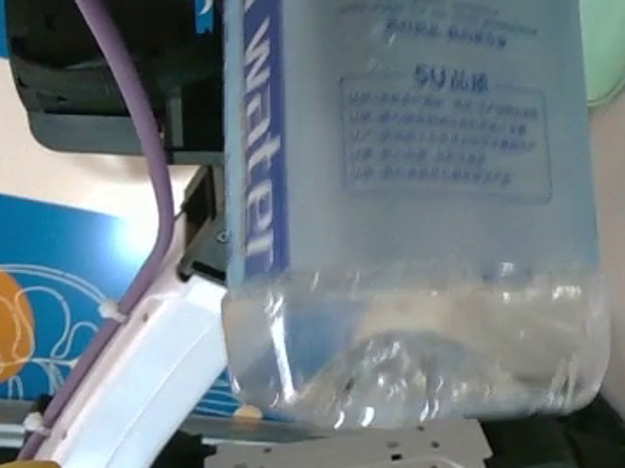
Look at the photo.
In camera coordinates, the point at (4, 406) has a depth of 29.4 in.
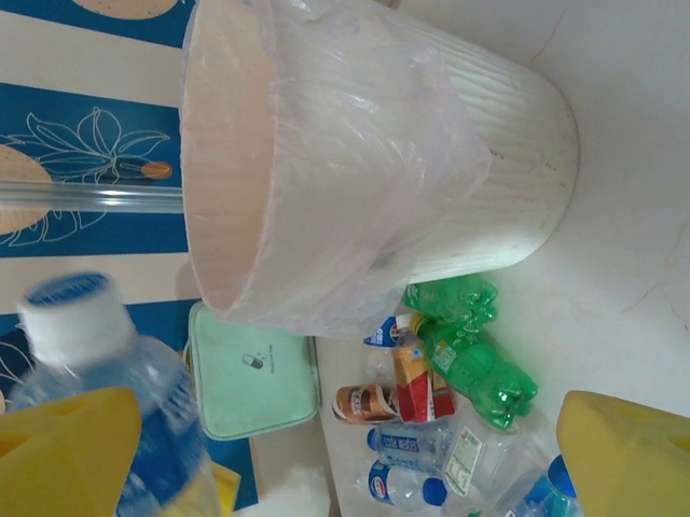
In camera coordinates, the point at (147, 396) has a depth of 6.1 in.
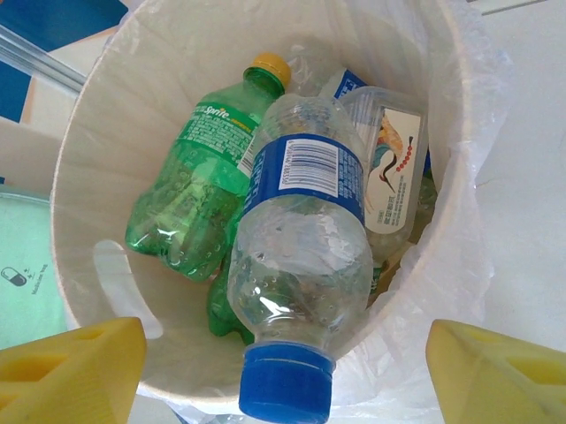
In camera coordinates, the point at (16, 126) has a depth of 25.5 in.
